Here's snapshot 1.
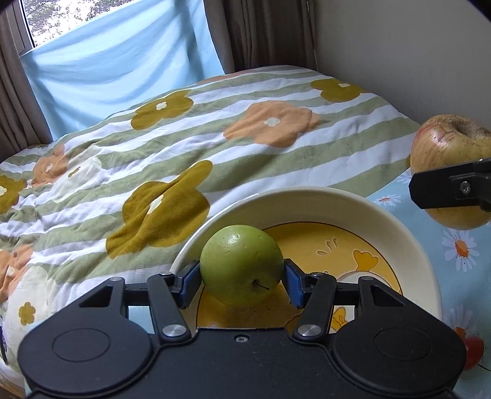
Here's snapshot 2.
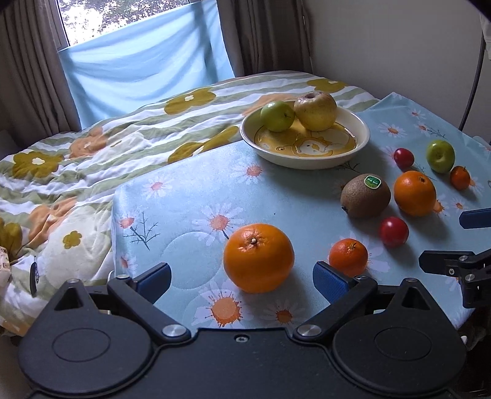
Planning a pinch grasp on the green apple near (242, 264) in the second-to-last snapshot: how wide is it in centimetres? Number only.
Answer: 4.9
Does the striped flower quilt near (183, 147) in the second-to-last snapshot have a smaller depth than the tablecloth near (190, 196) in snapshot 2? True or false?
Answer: False
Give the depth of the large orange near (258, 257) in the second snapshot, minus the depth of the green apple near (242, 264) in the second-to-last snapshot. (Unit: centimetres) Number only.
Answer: 5.2
